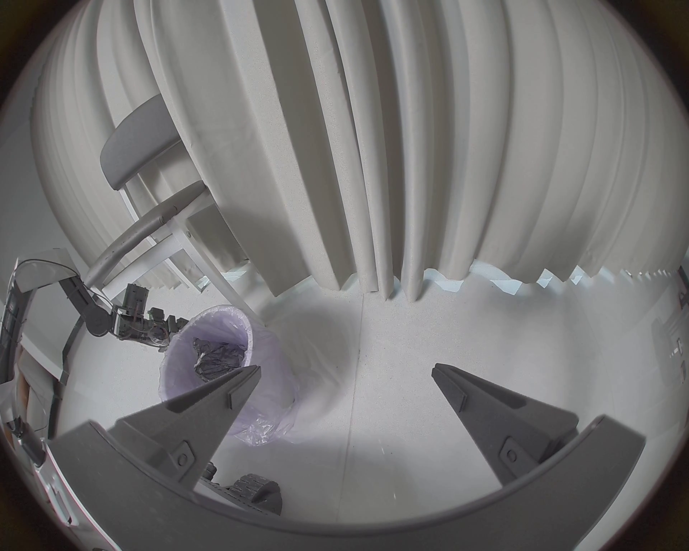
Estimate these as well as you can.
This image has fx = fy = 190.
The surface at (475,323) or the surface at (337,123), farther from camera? I think the surface at (475,323).
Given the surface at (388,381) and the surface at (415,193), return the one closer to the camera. The surface at (415,193).
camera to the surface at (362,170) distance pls Looks like 30.6cm.
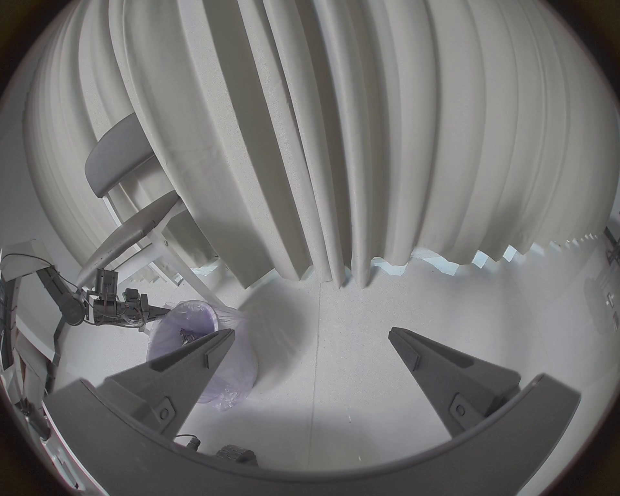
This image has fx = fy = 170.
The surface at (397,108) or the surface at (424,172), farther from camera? I think the surface at (424,172).
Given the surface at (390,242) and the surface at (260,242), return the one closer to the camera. The surface at (390,242).
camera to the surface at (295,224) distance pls Looks like 50.4cm.
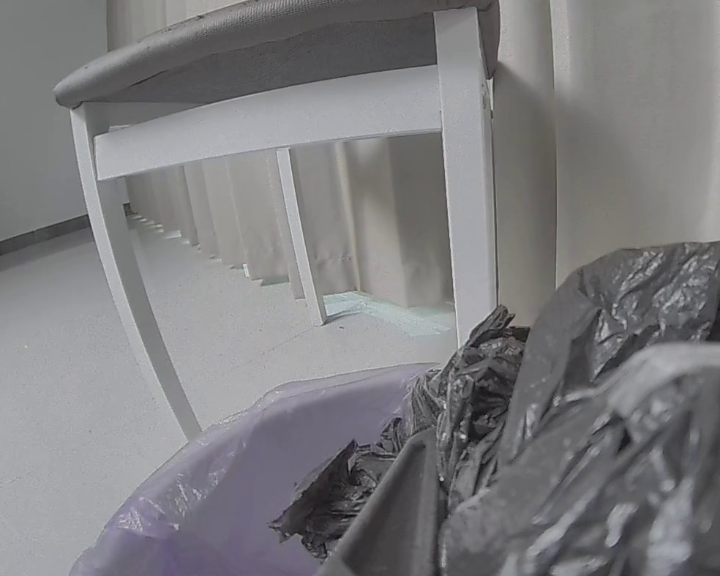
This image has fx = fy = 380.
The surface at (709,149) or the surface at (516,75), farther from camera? I think the surface at (516,75).
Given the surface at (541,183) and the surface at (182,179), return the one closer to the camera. The surface at (541,183).
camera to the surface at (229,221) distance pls Looks like 106.1cm.
